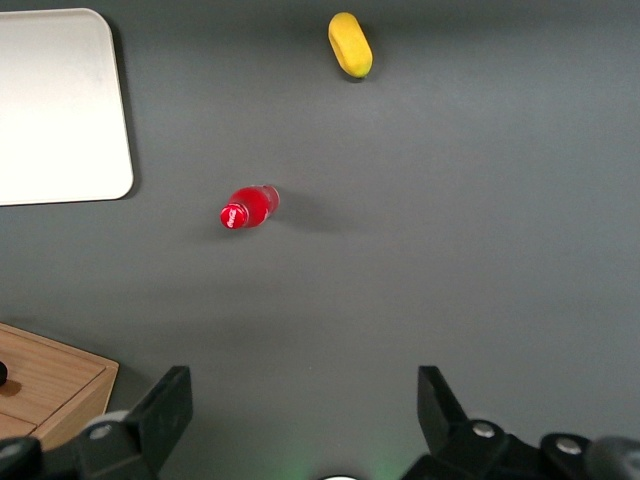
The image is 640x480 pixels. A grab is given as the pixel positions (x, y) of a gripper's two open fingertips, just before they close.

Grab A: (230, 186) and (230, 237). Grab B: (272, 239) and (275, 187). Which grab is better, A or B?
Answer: A

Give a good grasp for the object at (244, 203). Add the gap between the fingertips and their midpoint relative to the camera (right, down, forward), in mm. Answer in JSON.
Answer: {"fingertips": [[217, 199], [264, 225]], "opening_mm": 65, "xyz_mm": [-103, -35, 476]}

